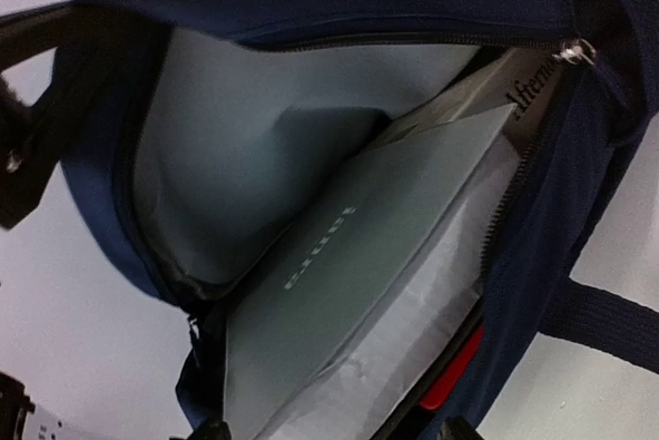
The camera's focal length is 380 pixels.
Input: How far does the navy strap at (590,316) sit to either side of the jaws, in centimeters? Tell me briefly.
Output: 16.9 centimetres right, approximately.
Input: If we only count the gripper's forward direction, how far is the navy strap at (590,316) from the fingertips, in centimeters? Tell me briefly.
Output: Around 11.4 centimetres forward.
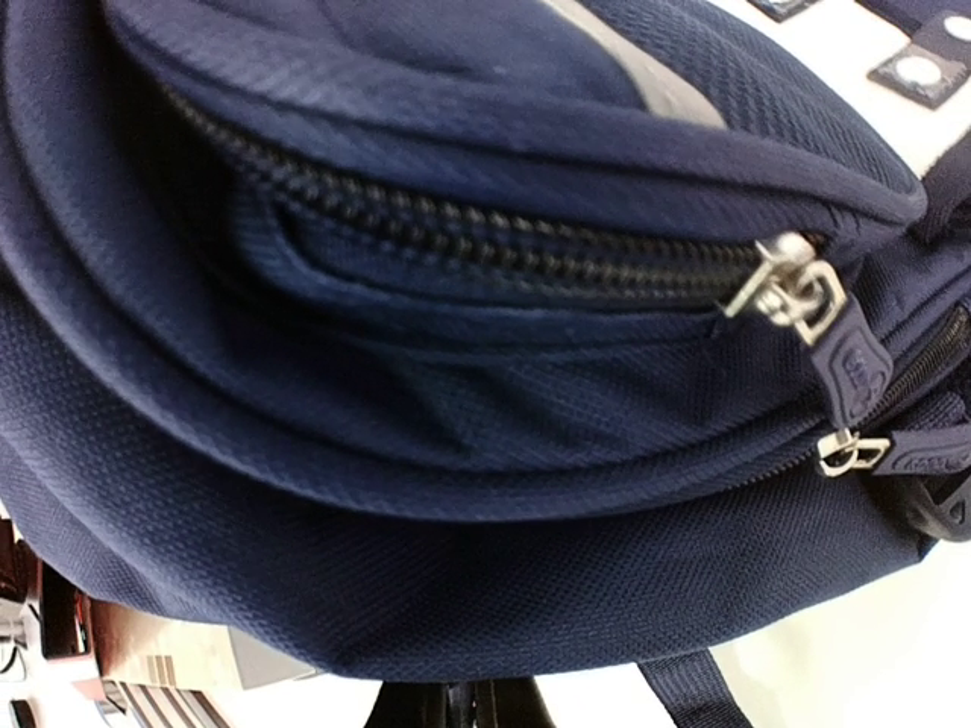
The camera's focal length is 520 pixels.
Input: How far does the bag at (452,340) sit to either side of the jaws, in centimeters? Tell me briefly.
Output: 0.5 centimetres left, approximately.
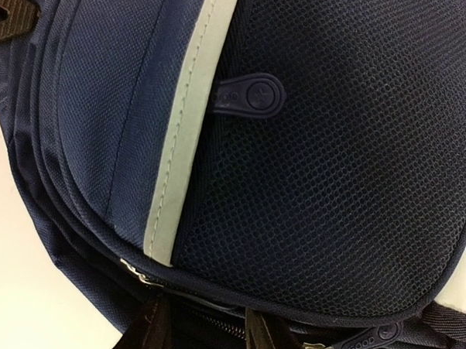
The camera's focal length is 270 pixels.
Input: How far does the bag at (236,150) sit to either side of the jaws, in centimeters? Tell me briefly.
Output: 0.5 centimetres right, approximately.
